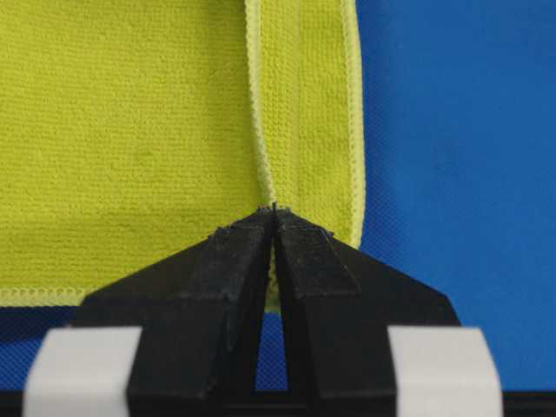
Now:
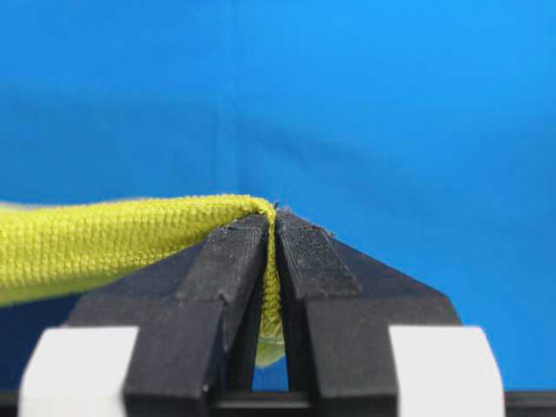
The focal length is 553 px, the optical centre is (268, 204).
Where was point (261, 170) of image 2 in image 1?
out of view
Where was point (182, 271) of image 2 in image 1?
on the gripper
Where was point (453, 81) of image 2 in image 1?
out of view
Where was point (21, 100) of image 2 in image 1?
out of view
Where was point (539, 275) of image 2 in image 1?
out of view
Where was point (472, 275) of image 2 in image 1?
out of view
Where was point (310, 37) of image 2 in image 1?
out of view
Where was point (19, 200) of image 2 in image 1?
out of view
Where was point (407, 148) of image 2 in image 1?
out of view
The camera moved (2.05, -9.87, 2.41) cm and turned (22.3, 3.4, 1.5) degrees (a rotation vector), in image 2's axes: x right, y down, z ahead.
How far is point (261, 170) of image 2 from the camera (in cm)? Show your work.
Same point in image 1: out of view, so can't triangulate
Estimated depth ≈ 29.0 cm
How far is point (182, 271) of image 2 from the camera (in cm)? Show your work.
Same point in image 1: it moves with the camera, so can't triangulate
Estimated depth ≈ 9.5 cm
